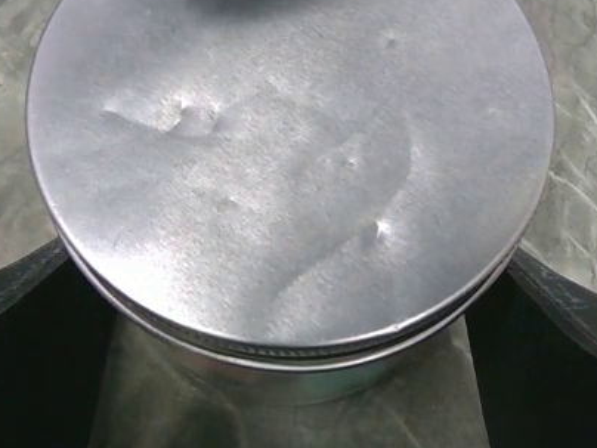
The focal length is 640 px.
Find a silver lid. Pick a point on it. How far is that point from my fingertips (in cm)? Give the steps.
Where the fingertips would meet: pixel (295, 234), depth ≈ 14.9 cm
Silver lid: pixel (290, 114), depth ≈ 9.6 cm
Forward = object depth - fingertip depth = 9.6 - 14.9 = -5.3 cm
Right of the fingertips ≈ 0.1 cm
Down from the fingertips ≈ -2.4 cm
Total distance = sqrt(forward^2 + right^2 + down^2) = sqrt((-5.3)^2 + 0.1^2 + (-2.4)^2) = 5.8 cm
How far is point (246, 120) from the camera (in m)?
0.095
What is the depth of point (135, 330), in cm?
14.7
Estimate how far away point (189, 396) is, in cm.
14.2
